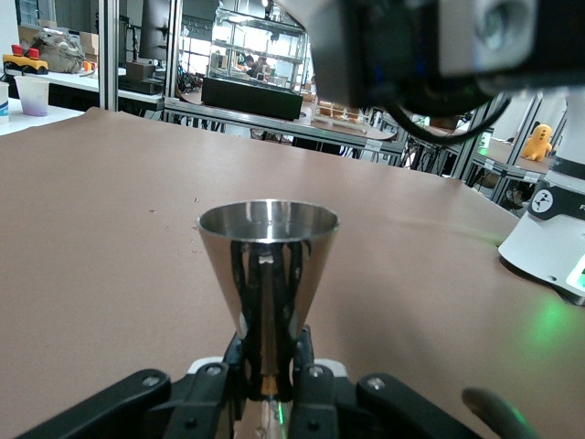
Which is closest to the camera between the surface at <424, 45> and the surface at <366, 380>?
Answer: The surface at <366, 380>
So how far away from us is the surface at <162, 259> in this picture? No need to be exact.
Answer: 41 centimetres
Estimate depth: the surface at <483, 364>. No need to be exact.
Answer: 35 centimetres
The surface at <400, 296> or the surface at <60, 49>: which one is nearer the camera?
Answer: The surface at <400, 296>
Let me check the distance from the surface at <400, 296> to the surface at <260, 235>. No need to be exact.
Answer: 35 centimetres
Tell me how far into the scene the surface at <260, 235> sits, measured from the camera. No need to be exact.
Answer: 13 centimetres
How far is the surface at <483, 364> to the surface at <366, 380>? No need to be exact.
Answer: 30 centimetres
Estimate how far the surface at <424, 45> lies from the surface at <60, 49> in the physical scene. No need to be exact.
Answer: 217 centimetres
